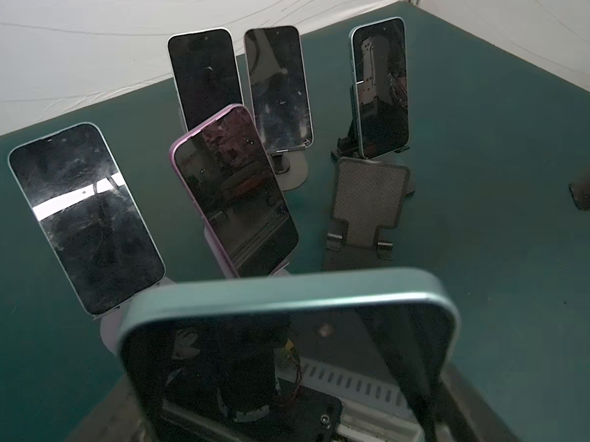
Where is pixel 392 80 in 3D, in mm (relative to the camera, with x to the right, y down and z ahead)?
(114, -156, 380)

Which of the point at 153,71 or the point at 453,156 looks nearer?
the point at 453,156

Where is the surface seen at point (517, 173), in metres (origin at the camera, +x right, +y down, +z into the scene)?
(0.309, -0.064, 0.467)

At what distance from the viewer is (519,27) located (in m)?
0.655

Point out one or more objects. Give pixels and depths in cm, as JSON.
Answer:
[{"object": "empty black stand", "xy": [368, 205], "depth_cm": 33.1}]

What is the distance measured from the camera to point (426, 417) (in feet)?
0.286

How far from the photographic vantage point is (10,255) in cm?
39.1

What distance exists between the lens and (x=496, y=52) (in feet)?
2.102

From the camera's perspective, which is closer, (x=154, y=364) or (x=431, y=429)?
(x=154, y=364)

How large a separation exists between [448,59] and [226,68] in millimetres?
488

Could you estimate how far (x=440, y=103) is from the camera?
1.822 feet

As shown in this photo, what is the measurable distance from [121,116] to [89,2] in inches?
6.39

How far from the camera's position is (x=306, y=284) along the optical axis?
6.4 centimetres

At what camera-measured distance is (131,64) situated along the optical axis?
0.554m

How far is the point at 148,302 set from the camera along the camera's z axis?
6.2 centimetres

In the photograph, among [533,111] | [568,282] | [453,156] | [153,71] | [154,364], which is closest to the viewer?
[154,364]

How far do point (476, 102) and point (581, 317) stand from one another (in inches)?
13.45

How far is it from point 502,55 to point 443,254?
0.477m
